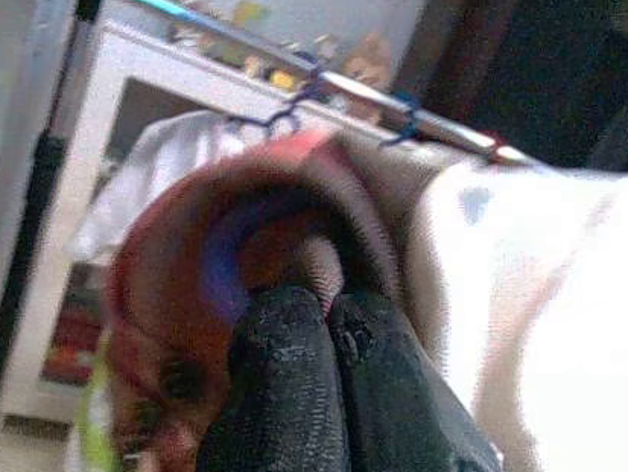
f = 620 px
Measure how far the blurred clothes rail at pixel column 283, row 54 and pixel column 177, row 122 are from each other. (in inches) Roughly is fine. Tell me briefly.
About 6 inches.
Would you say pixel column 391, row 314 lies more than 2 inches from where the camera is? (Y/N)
Y
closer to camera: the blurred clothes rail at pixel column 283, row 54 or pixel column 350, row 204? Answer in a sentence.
Pixel column 350, row 204 is in front.
